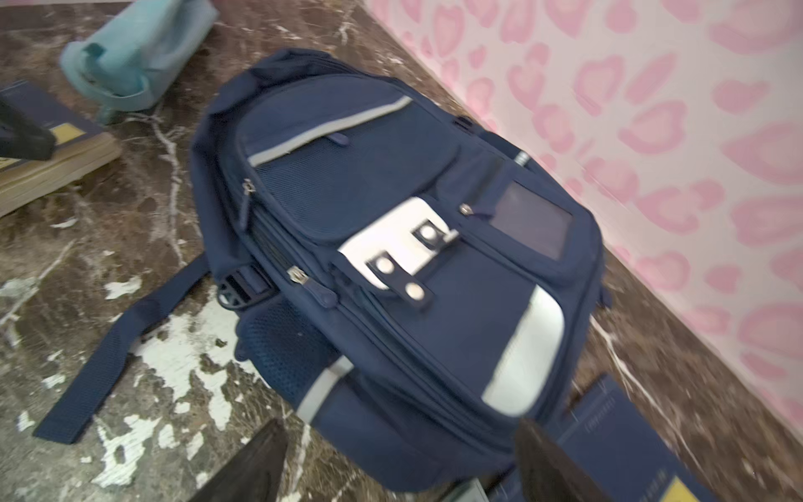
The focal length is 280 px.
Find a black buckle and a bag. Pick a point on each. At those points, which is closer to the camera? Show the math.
Black buckle: at (246, 286), depth ≈ 21.4 cm
Bag: at (402, 253), depth ≈ 24.8 cm
Compare the depths: 21.4 < 24.8
Answer: black buckle
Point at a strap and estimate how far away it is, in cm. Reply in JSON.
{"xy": [101, 364], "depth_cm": 20.3}
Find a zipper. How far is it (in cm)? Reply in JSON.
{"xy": [466, 210], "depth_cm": 29.4}
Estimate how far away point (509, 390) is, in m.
0.20
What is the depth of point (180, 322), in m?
0.23
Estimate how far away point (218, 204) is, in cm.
23.8
